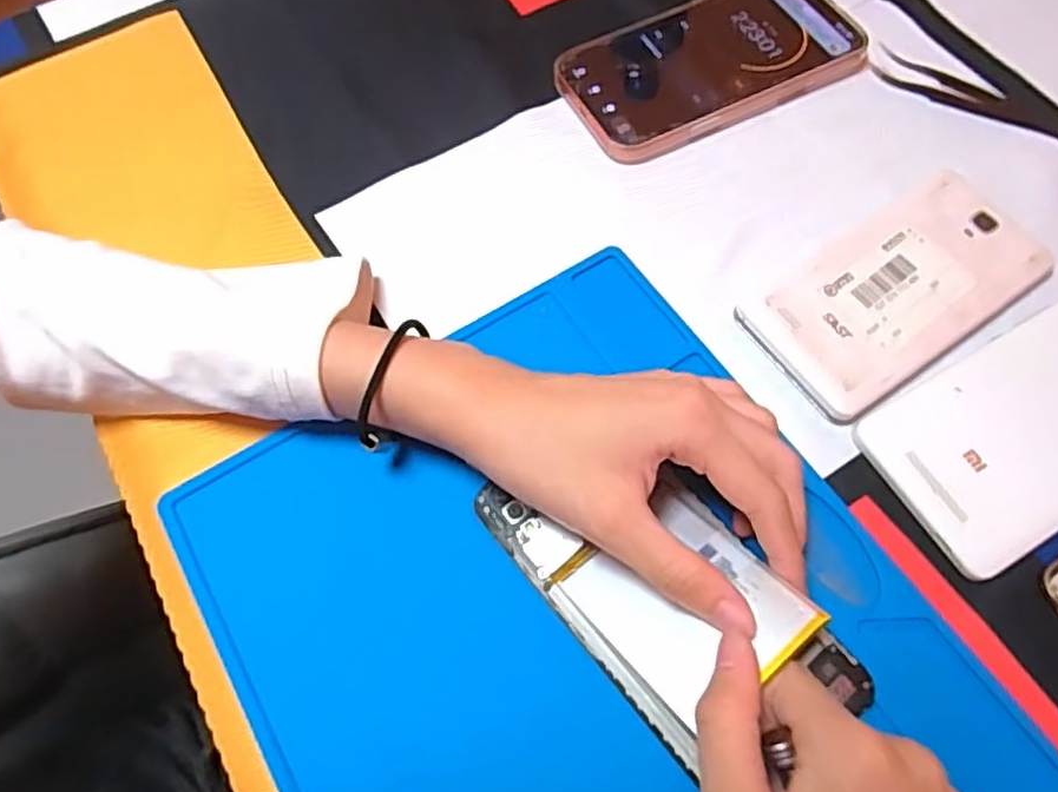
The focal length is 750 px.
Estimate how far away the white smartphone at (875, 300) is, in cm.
34.3
